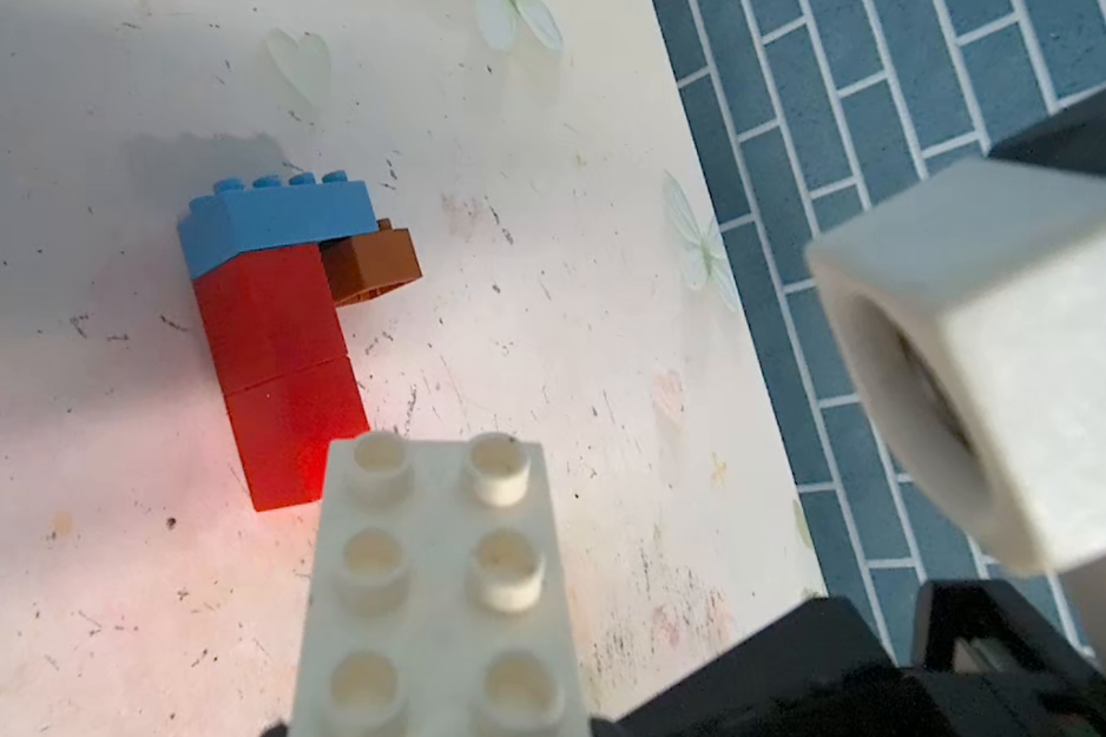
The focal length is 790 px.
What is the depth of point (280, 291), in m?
0.255
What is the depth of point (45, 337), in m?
0.232
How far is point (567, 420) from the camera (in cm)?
41.0
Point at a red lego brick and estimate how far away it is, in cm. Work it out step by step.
Location: (294, 413)
Endpoints: (239, 454), (366, 418)
Apparent size = √((366 - 239)² + (454 - 418)²) = 132 px
Real size ≈ 4.2 cm
Distance = focal length · real size / apparent size = 790 · 4.2 / 132 = 25.1 cm
